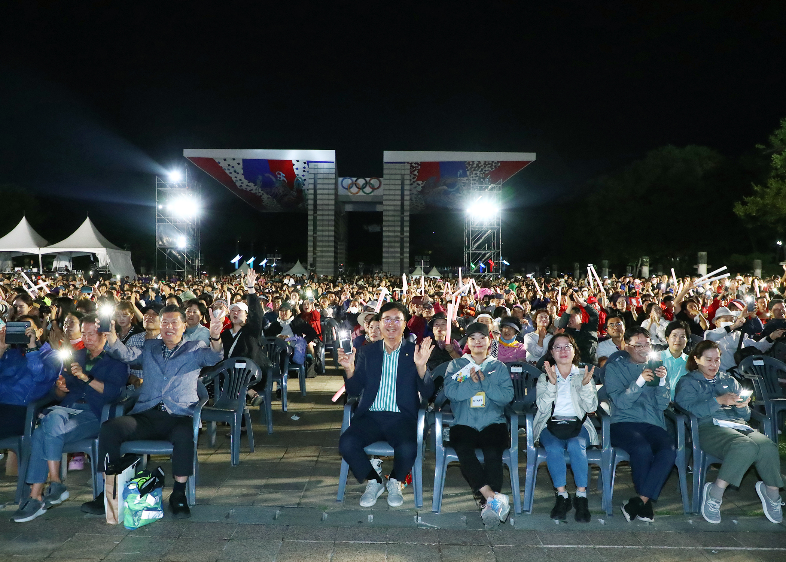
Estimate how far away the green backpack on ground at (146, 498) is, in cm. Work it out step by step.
Edges: (143, 469), (143, 525)
Real size ≈ 34.0 cm
Size in the image = 525 - 469 = 56 px
Focal length ≈ 600 px
Depth = focal length × real size / size in the image = 600 × 34.0 / 56 = 364.3 cm
